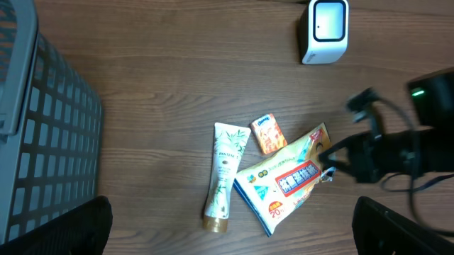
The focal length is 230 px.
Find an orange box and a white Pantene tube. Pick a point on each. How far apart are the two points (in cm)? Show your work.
Orange box: pixel (265, 127), depth ≈ 48.4 cm
White Pantene tube: pixel (230, 134), depth ≈ 48.1 cm
Gap across the image ≈ 7.4 cm
Depth gap = 48.4 - 48.1 = 0.3 cm
Straight-line distance = sqrt(gap across the image^2 + depth gap^2) = sqrt(7.4^2 + 0.3^2) = 7.4 cm
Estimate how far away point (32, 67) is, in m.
0.221
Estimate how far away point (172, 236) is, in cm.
45.7
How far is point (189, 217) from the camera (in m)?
0.466
